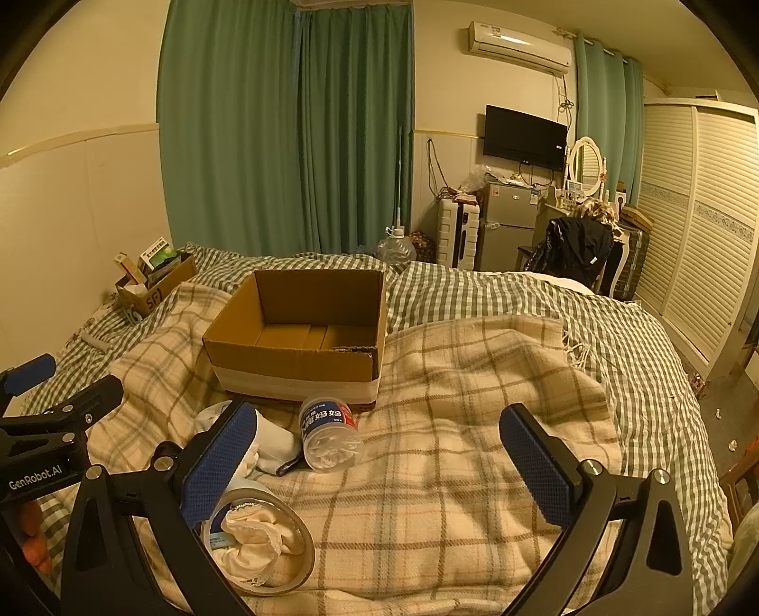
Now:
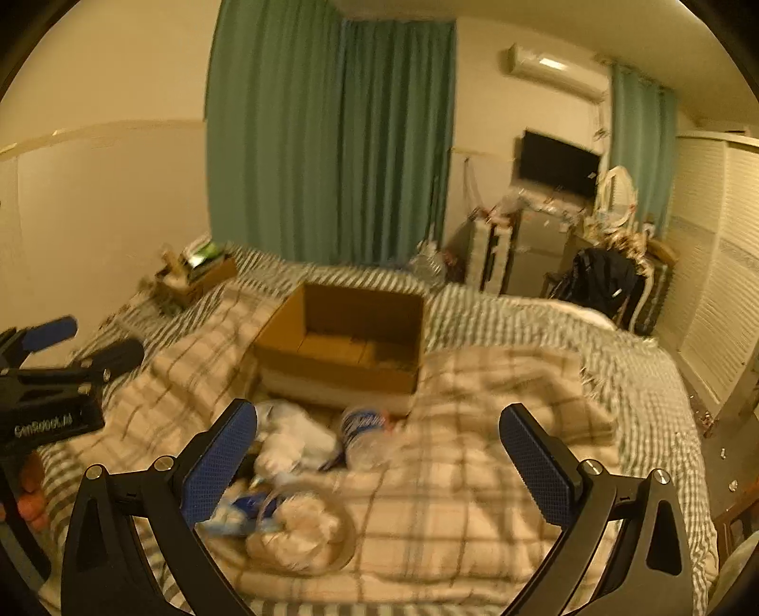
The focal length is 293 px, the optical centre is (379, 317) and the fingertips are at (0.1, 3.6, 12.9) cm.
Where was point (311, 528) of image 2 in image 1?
[262, 541]
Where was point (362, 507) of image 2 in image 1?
[323, 513]
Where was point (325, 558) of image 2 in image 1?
[285, 574]
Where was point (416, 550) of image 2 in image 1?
[388, 559]
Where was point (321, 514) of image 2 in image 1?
[272, 525]
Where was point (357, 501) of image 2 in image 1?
[318, 505]
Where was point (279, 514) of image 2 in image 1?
[226, 527]
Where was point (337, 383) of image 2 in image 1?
[293, 375]
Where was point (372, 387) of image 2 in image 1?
[330, 375]
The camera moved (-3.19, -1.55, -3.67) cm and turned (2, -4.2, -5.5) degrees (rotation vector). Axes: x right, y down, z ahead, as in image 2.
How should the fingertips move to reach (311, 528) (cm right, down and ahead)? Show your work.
Same point in image 1: (262, 541)
Lens distortion: too large to triangulate
Depth ≈ 19.2 cm
Right of the camera ≈ -5.6 cm
Down from the camera ≈ 17.4 cm
From the fingertips = (right, down, depth) − fingertips = (-5.6, 17.4, 19.2) − (0.1, 3.6, 12.9) = (-5.7, 13.8, 6.3) cm
Between the fingers? no
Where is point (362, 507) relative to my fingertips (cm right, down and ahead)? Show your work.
Same point in image 1: (323, 513)
Lens distortion: too large to triangulate
Depth ≈ 23.3 cm
Right of the camera ≈ -1.5 cm
Down from the camera ≈ 17.9 cm
From the fingertips = (right, down, depth) − fingertips = (-1.5, 17.9, 23.3) − (0.1, 3.6, 12.9) = (-1.6, 14.3, 10.4) cm
Between the fingers? no
